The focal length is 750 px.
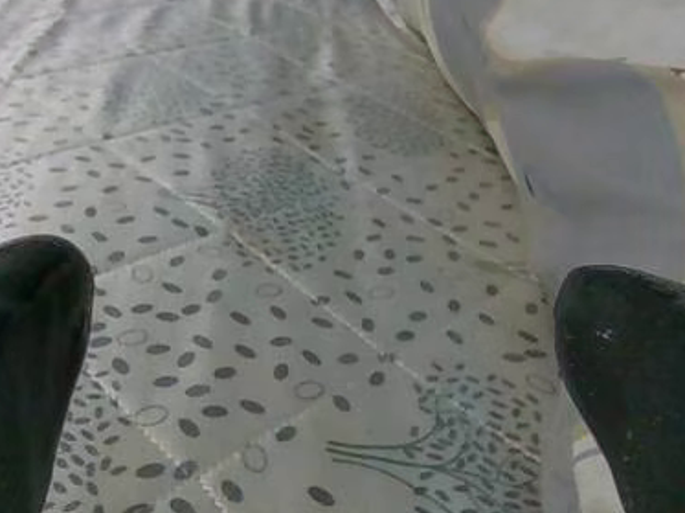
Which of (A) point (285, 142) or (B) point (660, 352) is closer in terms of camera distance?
(B) point (660, 352)

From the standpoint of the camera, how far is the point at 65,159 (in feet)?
1.212

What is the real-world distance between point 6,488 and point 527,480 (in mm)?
206

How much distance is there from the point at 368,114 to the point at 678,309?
40.5cm

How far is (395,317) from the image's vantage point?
1.018 ft

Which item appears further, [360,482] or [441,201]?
[441,201]

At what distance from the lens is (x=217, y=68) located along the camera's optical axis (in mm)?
499

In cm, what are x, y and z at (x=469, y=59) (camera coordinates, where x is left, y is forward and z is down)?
(-7.2, 43.1, -11.2)

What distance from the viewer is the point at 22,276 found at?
0.081 metres

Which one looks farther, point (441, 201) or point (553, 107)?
point (441, 201)

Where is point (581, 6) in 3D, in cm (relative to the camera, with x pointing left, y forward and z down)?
(-9.8, 31.4, -10.3)

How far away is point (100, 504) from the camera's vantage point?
0.214m

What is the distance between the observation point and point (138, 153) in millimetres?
386

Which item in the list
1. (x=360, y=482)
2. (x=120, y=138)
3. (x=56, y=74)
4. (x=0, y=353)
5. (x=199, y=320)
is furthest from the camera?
(x=56, y=74)

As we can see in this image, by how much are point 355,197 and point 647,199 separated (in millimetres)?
175

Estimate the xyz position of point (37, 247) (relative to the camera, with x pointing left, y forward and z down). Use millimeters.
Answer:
(38, 89, -1)

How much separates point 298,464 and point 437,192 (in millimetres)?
206

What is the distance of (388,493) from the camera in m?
0.237

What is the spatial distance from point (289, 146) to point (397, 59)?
189 millimetres

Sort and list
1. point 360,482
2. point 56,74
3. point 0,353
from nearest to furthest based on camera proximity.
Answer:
1. point 0,353
2. point 360,482
3. point 56,74

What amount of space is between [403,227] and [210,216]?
0.094 m

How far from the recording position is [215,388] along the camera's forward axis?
0.259m

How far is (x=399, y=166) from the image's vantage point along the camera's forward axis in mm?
425
